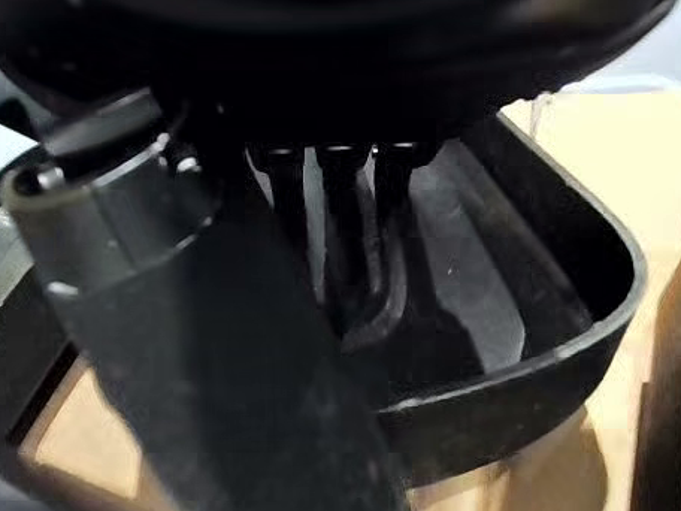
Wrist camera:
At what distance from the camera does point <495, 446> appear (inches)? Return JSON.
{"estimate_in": 3.3}
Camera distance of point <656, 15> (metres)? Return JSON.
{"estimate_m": 0.063}
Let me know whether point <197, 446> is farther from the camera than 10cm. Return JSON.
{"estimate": false}
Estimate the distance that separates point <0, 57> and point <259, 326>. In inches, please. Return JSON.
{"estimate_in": 2.0}
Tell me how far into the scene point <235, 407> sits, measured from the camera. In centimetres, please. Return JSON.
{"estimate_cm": 6.2}
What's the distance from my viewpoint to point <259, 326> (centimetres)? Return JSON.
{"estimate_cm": 6.3}
